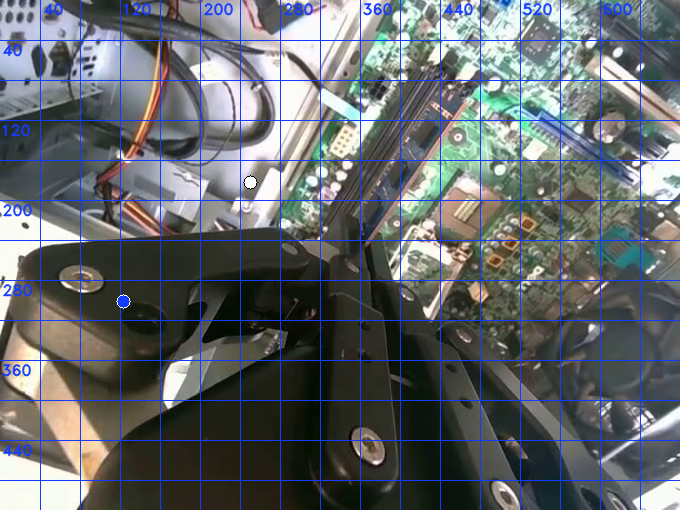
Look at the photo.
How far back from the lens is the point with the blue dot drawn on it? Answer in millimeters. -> 69
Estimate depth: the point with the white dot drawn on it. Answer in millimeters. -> 320
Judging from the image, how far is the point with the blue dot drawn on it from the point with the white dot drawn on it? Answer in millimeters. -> 260
